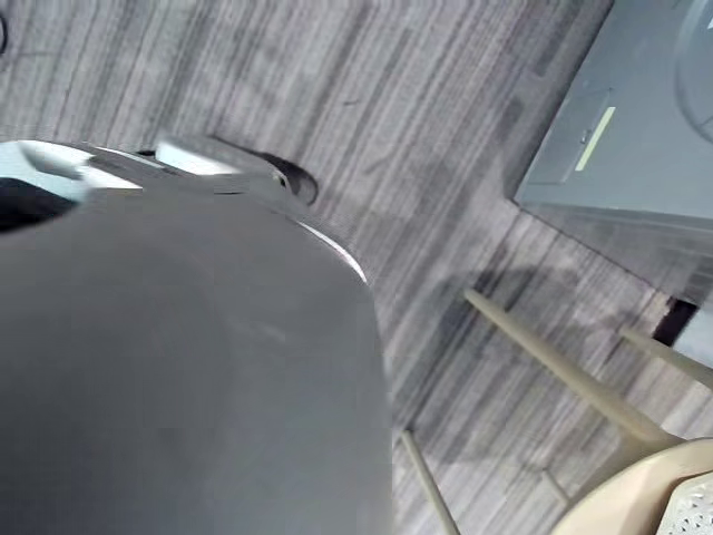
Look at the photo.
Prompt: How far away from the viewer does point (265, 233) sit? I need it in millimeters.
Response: 135 mm

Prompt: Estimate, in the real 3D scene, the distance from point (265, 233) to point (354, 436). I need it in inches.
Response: 3.2 in

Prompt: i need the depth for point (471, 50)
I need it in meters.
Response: 0.653 m

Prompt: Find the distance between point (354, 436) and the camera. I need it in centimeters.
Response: 10.4 cm

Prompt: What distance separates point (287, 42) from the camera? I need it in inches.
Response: 22.7 in

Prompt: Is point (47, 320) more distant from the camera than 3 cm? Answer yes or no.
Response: yes

